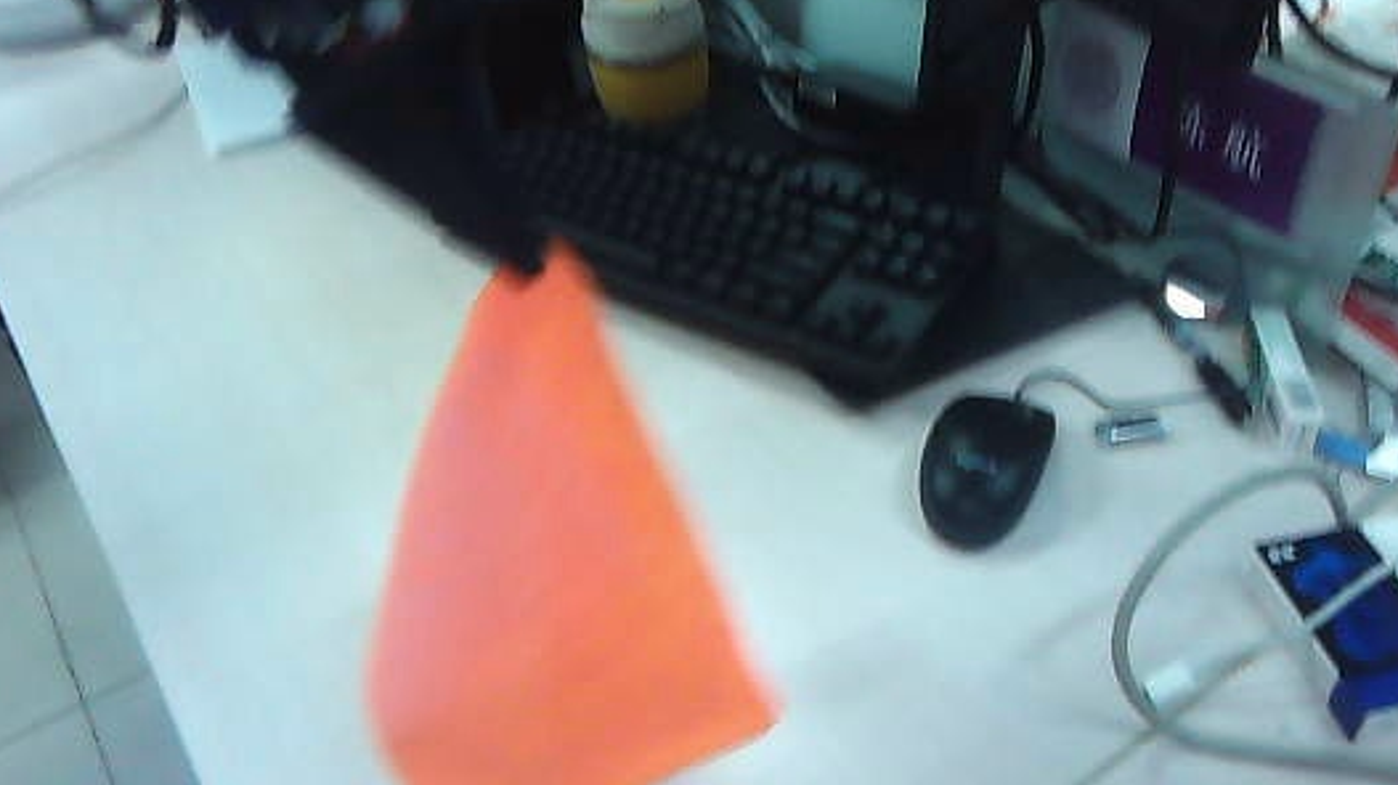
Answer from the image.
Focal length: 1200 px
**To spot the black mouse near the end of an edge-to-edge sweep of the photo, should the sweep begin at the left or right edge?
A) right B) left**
B

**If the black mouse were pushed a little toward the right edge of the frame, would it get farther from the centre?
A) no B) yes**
B

